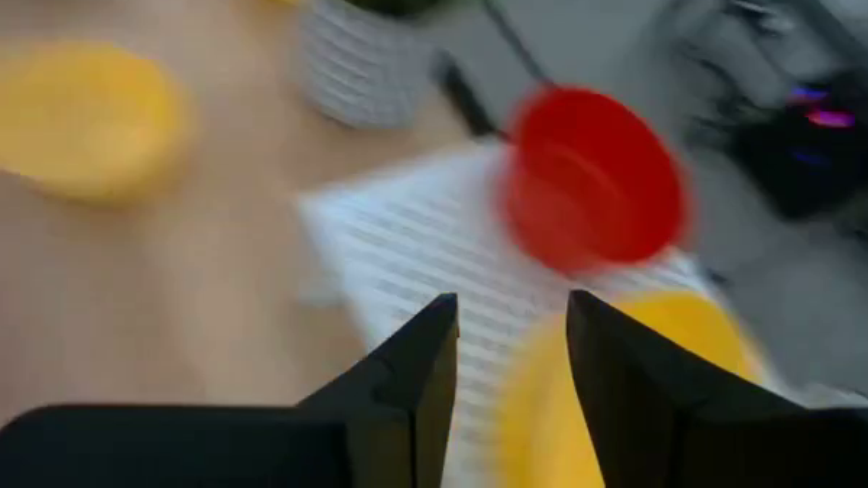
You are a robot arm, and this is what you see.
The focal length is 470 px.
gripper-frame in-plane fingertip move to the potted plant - 0.083 metres left, 0.056 metres up
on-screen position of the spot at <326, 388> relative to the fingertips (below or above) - below
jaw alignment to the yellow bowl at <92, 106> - 0.290 metres left, 0.020 metres up
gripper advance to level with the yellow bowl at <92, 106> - 0.263 metres
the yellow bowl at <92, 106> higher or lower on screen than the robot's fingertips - higher
